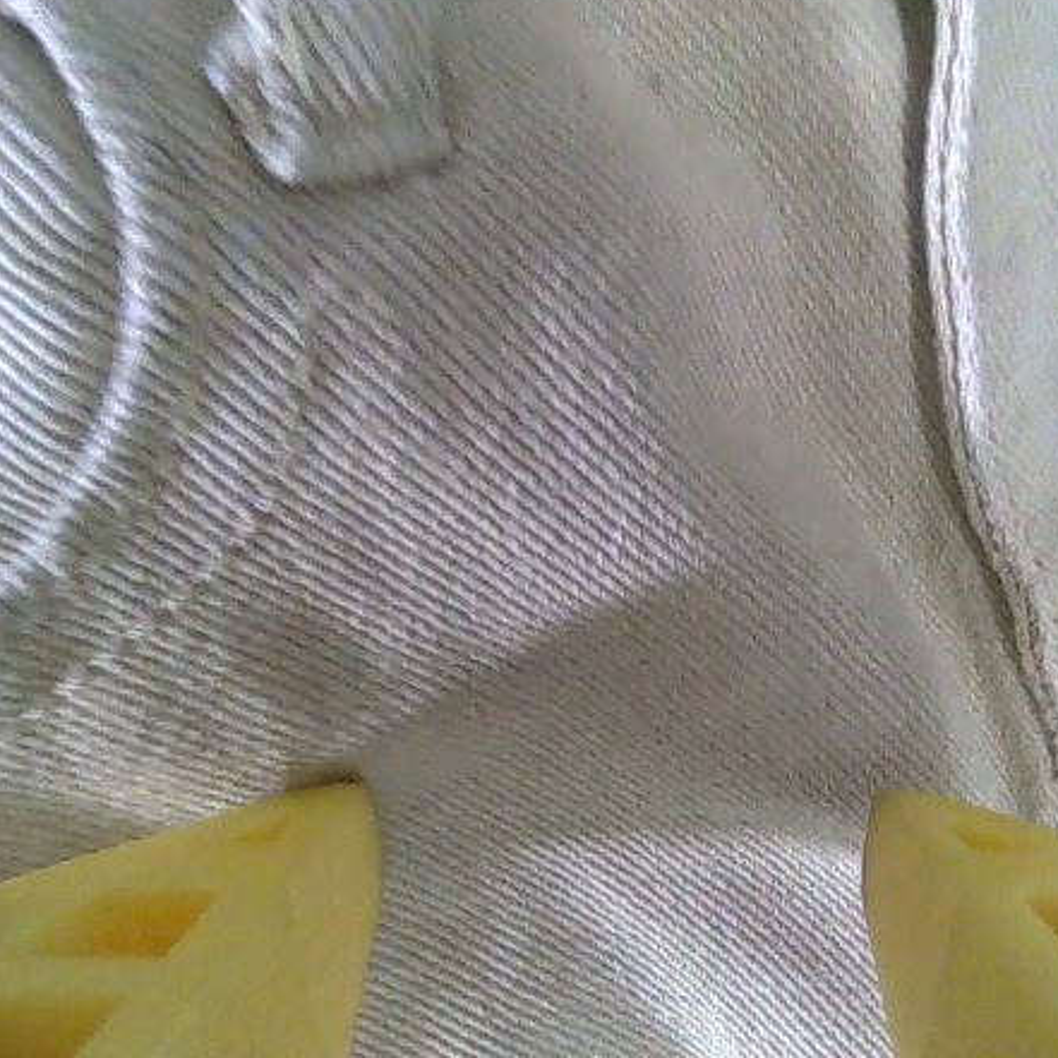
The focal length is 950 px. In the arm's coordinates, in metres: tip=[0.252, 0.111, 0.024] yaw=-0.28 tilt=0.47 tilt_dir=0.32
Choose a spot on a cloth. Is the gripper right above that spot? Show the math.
Cloth: at (840, 387)
Where the gripper would land: (623, 834)
Error right in the image ≈ 0.024 m
Error up in the image ≈ 0.044 m
Image right, in the arm's axes = (cos(yaw), sin(yaw)) = (cos(-0.28), sin(-0.28)) = (0.961, -0.276)
Image up, in the arm's axes = (-sin(yaw), cos(yaw)) = (0.276, 0.961)
Move = error right × image right + error up × image up = 0.024 × (0.961, -0.276) + 0.044 × (0.276, 0.961) = (0.035, 0.036) m
Goal = tip + move = (0.252, 0.111) + (0.035, 0.036) = (0.287, 0.147) m
Length of the move = √(0.035² + 0.036²) = 0.050 m
Lined up (within 0.02 m)? 0.050 ≥ 0.02, so no
